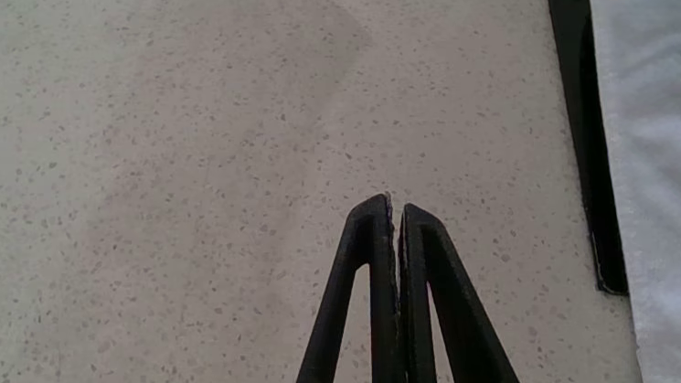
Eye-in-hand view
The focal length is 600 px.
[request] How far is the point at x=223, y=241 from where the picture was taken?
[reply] Approximately 11.5 in.
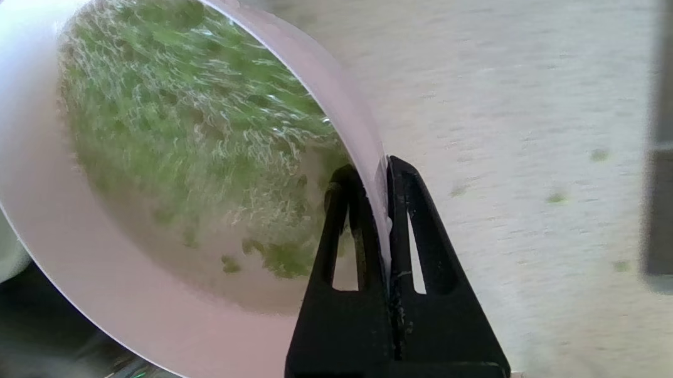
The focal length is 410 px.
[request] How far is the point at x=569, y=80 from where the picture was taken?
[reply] Approximately 9.8 in.
